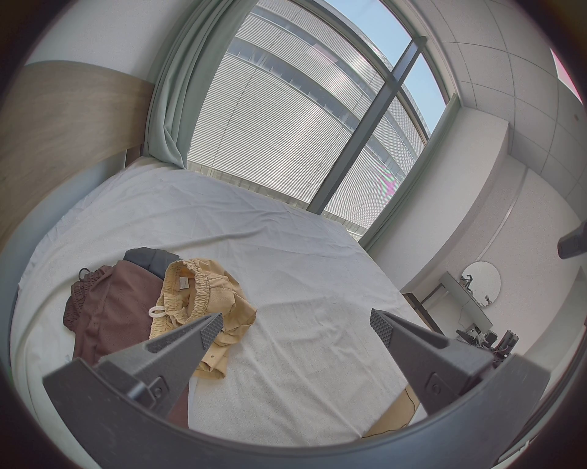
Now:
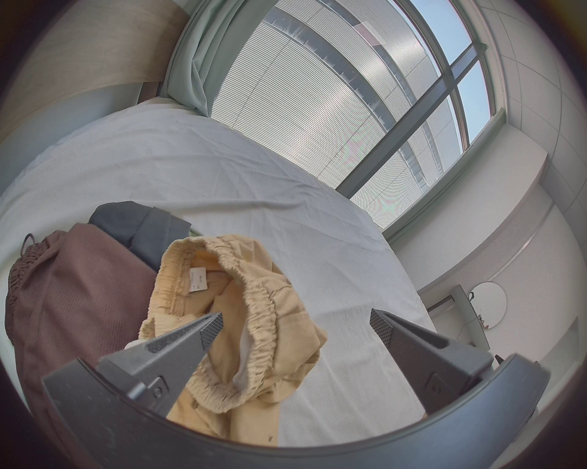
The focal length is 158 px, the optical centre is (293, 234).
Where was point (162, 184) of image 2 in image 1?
[159, 233]
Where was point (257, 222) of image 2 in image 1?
[223, 249]
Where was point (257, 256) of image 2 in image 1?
[213, 268]
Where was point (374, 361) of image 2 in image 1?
[321, 341]
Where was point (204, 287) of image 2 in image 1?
[187, 286]
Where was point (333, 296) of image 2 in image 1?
[282, 294]
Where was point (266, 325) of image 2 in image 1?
[203, 289]
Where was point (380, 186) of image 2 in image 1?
[347, 197]
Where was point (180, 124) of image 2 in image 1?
[164, 182]
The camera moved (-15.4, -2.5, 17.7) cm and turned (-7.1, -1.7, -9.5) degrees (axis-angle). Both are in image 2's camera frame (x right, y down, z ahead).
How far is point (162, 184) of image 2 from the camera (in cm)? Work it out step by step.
Same point in image 1: (159, 233)
Lens distortion: too large to triangulate
Estimated depth ≈ 26.4 cm
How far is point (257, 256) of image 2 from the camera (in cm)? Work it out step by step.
Same point in image 1: (213, 268)
Lens distortion: too large to triangulate
Estimated depth ≈ 21.2 cm
